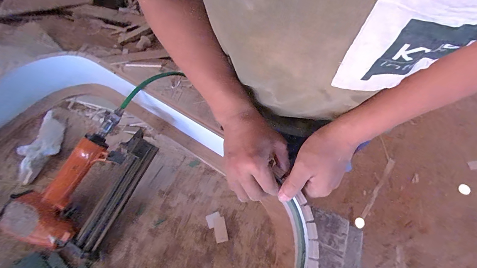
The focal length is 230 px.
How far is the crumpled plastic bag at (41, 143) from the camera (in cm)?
46.2
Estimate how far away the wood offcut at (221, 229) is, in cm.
40.1
